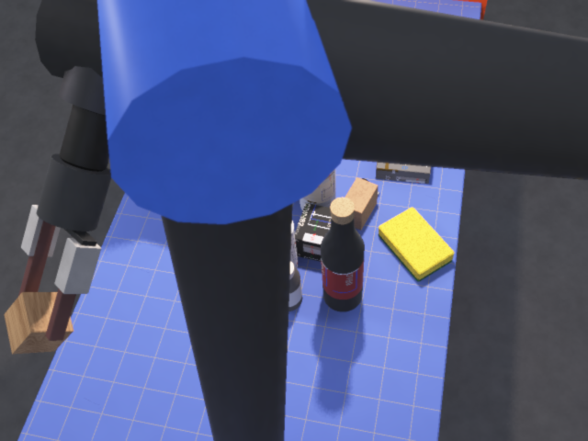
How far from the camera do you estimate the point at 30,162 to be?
229.5 centimetres

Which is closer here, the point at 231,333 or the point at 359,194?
the point at 231,333

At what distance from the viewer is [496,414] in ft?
5.67

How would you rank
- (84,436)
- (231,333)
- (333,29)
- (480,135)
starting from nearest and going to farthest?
1. (333,29)
2. (480,135)
3. (231,333)
4. (84,436)

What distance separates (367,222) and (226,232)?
812 millimetres

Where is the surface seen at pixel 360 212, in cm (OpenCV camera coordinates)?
(10.4, -1.2, 106.8)

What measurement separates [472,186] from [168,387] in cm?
140.7

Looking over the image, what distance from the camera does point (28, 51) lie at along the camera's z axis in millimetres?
2607

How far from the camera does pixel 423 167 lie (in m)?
1.14

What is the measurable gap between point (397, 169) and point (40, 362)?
1.24m

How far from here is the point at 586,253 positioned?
6.469 feet

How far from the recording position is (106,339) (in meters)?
1.03

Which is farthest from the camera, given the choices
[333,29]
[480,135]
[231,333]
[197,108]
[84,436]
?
[84,436]

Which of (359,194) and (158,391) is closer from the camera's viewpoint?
(158,391)

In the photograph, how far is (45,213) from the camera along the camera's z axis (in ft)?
2.24

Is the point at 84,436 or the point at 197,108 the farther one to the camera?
the point at 84,436

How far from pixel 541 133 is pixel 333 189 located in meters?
0.79

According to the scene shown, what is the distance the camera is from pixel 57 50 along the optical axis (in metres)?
0.64

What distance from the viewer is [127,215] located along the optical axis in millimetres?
1154

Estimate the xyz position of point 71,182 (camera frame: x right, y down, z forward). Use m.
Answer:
(-0.219, -0.037, 0.673)

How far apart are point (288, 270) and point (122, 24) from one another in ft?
0.62

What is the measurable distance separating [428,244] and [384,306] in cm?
11.8

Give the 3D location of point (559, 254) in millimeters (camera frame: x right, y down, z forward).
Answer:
(766, 99, 1974)
